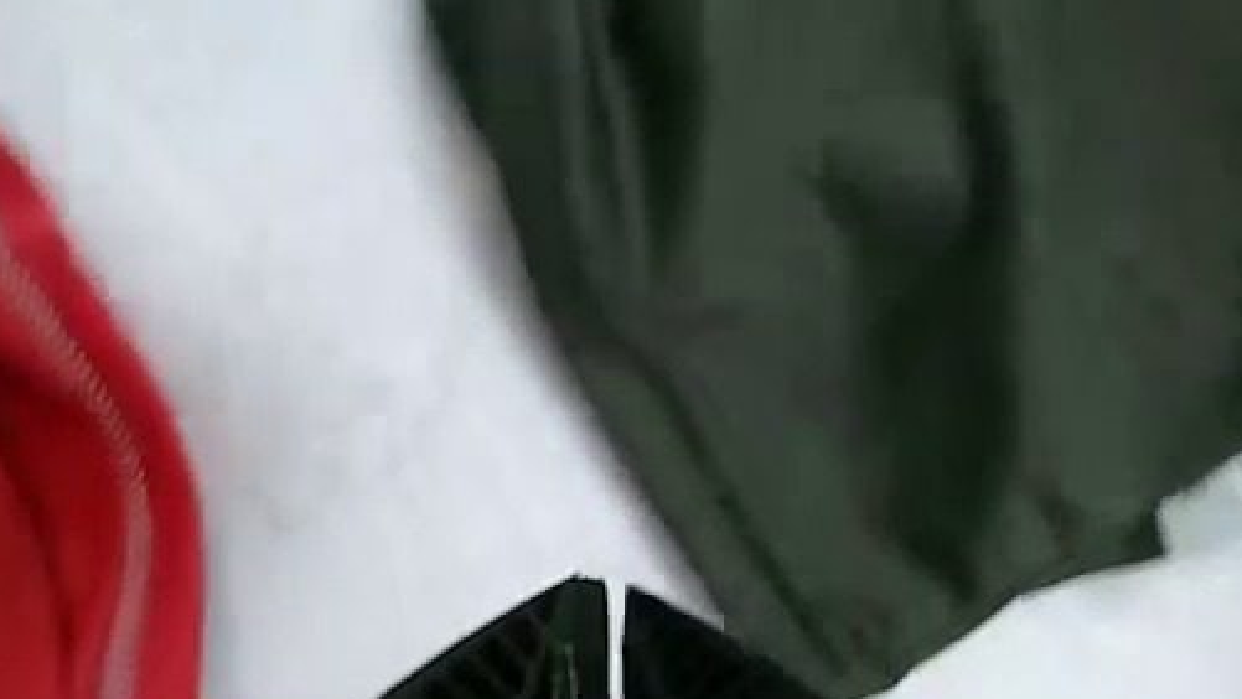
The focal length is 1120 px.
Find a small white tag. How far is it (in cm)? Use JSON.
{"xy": [1218, 516], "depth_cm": 21.4}
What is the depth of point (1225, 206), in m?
0.20
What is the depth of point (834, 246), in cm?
20.8
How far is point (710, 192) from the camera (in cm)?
20.6
